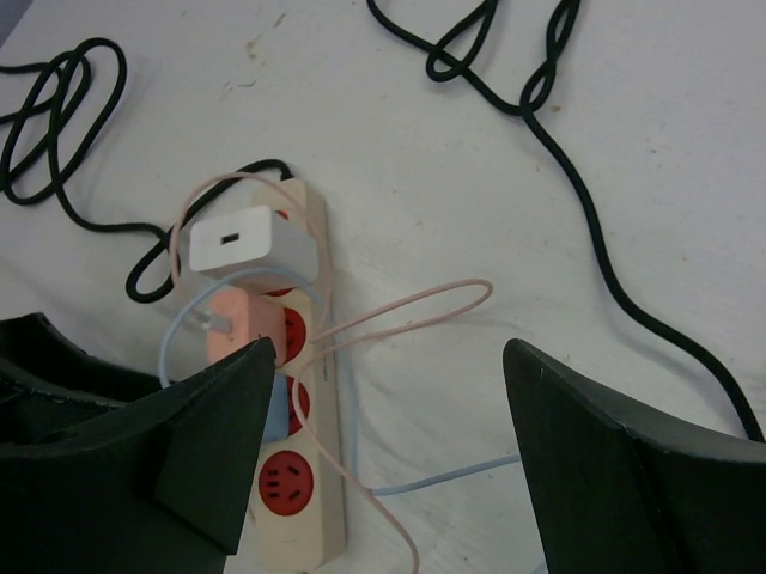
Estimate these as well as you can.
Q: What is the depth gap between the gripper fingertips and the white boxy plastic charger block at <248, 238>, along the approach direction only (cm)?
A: ~10.7 cm.
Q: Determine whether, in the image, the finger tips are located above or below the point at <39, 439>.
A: Above.
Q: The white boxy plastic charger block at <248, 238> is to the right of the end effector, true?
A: No.
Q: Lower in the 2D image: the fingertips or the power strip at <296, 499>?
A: The power strip at <296, 499>.
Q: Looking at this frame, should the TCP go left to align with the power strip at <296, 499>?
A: Yes.
